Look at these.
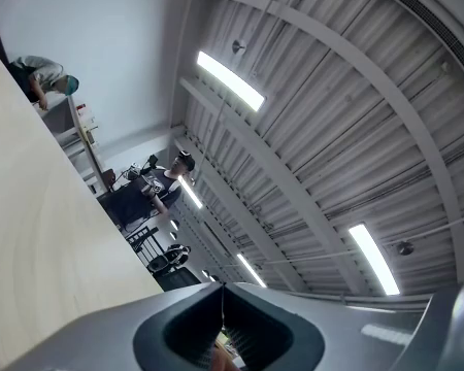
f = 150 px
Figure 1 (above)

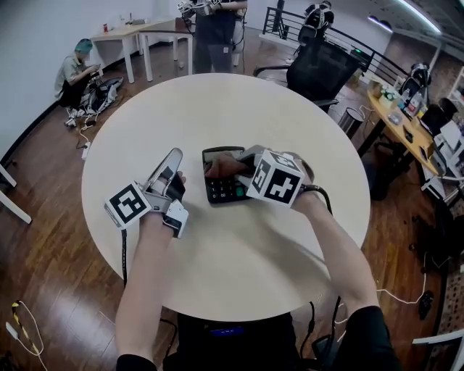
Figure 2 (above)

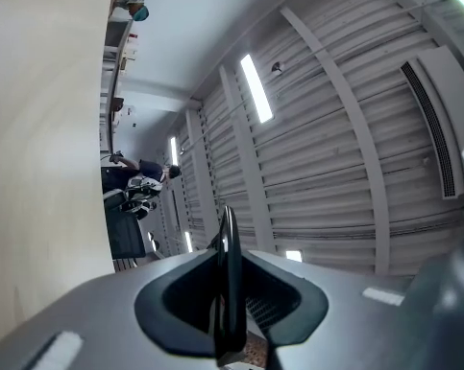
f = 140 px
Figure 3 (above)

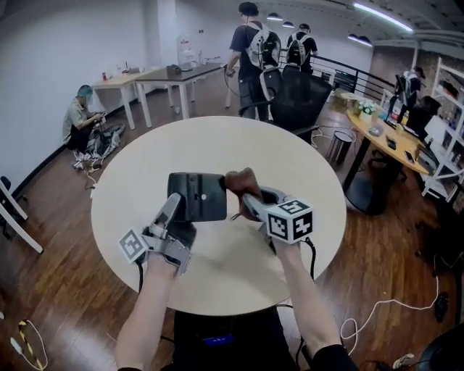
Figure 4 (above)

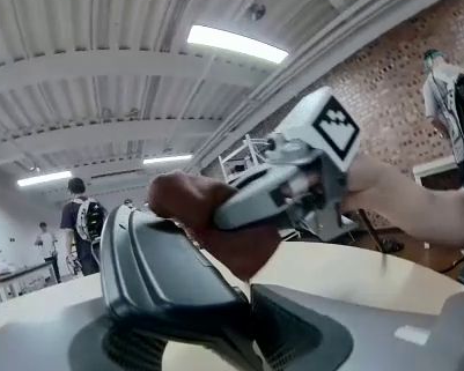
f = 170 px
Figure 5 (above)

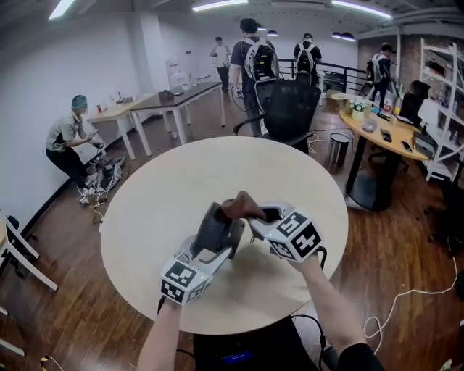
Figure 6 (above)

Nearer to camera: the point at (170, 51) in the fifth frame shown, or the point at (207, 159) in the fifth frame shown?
Should be the point at (170, 51) in the fifth frame shown.
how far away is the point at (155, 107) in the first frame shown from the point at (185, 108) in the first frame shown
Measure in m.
Just about 0.84m.
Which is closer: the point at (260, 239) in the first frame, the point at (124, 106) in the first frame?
The point at (124, 106) in the first frame is closer.
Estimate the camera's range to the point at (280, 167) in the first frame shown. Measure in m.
Maybe 2.47m.
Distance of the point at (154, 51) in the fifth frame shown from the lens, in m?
It's about 1.82m away.
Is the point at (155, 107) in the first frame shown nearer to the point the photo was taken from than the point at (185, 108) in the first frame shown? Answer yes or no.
yes
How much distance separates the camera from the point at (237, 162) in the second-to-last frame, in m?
Roughly 3.62m.
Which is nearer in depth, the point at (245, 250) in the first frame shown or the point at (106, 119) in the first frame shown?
That would be the point at (106, 119) in the first frame shown.
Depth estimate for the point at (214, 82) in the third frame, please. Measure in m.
Maybe 3.21m.
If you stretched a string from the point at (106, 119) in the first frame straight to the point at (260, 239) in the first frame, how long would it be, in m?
Best guess: 4.16m.
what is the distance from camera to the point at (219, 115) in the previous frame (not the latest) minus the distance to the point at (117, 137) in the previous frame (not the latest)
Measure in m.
It's 1.07m farther away.
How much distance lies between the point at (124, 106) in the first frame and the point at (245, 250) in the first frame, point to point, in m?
Approximately 4.64m.
